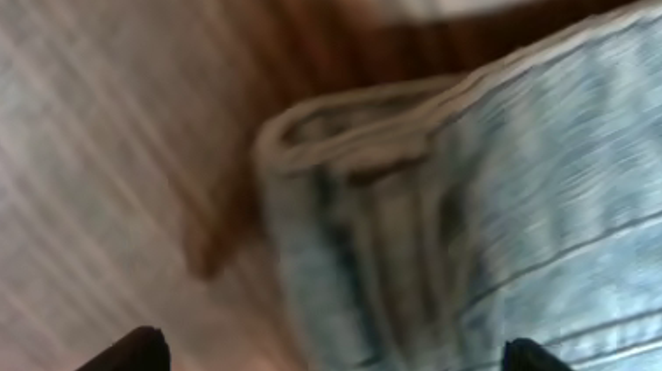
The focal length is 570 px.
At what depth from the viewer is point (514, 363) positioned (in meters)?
0.089

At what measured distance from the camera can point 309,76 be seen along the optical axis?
96mm

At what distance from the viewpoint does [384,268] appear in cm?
9.8

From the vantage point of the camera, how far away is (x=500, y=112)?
0.292 ft

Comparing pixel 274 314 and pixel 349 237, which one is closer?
pixel 349 237

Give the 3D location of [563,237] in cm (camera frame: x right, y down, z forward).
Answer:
(4.1, 0.9, 10.0)

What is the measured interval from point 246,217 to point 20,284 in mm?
45

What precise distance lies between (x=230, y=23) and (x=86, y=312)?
0.064m

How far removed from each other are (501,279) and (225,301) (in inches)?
2.12

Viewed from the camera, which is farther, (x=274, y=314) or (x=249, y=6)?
(x=274, y=314)

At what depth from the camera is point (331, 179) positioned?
9.0cm

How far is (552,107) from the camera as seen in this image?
0.296ft

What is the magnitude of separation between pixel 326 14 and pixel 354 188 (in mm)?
29

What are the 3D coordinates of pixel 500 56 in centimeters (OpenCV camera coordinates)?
(2.9, -2.2, 9.7)

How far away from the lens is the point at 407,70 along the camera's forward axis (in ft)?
0.318

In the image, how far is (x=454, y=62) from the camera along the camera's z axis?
97mm

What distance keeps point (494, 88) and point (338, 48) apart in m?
0.026

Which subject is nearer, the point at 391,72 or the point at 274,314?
the point at 391,72

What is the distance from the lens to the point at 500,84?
0.088 m

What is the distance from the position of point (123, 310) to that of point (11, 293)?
2.1cm

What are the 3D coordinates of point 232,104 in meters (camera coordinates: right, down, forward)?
(-0.017, -0.014, 0.097)
